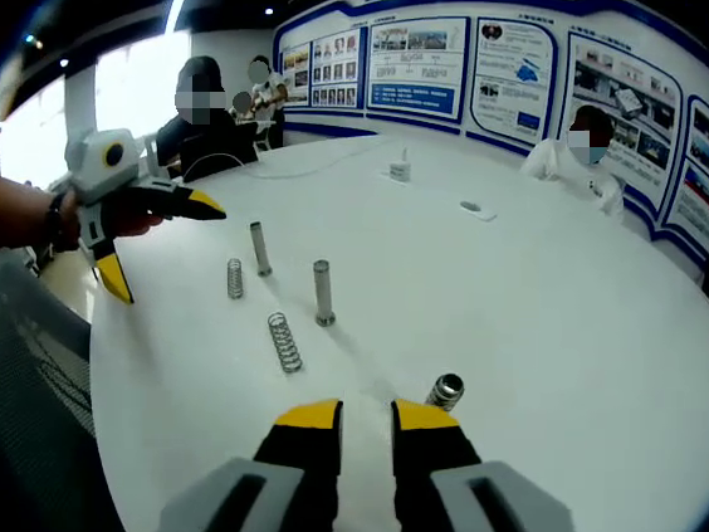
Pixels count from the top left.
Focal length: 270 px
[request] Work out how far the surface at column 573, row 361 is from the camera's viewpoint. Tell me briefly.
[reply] 17.3 centimeters or so.
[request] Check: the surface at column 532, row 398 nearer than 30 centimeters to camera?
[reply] yes
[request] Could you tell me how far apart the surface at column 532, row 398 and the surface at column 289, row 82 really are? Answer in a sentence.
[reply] I get 478.6 centimeters.
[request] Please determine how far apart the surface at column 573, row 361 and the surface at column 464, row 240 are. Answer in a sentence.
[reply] They're about 21.7 centimeters apart.
